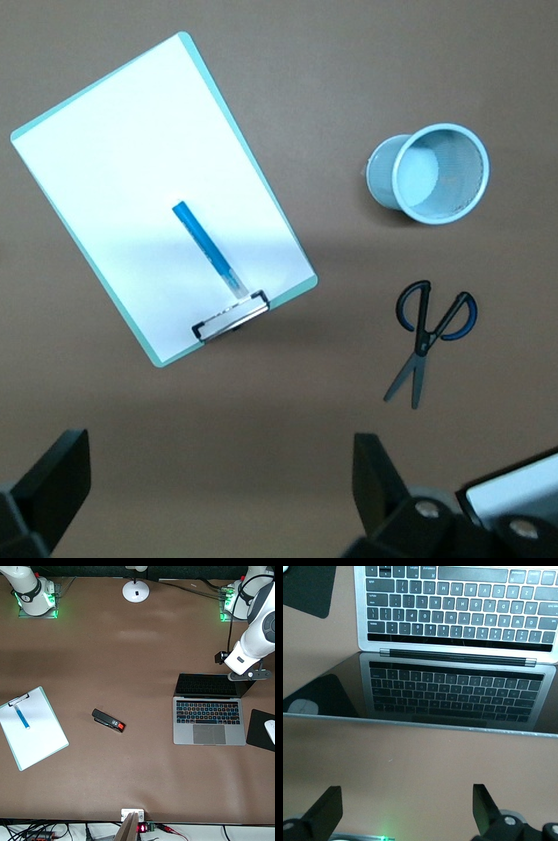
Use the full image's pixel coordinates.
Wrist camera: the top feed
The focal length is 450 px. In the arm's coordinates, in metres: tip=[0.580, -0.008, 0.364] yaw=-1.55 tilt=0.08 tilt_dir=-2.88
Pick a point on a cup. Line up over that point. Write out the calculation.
Cup: at (429, 174)
Going straight down, the gripper lands at: (236, 273)
Gap right in the image ≈ 0.216 m
Gap up in the image ≈ 0.108 m
Image right, in the arm's axes = (cos(yaw), sin(yaw)) = (cos(-1.55), sin(-1.55)) = (0.021, -1.000)
Image up, in the arm's axes = (-sin(yaw), cos(yaw)) = (1.000, 0.021)
Move = gap right · image right + gap up · image up = 0.216 · (0.021, -1.000) + 0.108 · (1.000, 0.021) = (0.113, -0.214) m
Target = tip + move = (0.580, -0.008) + (0.113, -0.214) = (0.693, -0.222) m
Length of the move = √(0.113² + (-0.214)²) = 0.242 m
Already lined up (within 0.02 m)? 0.242 ≥ 0.02, so no
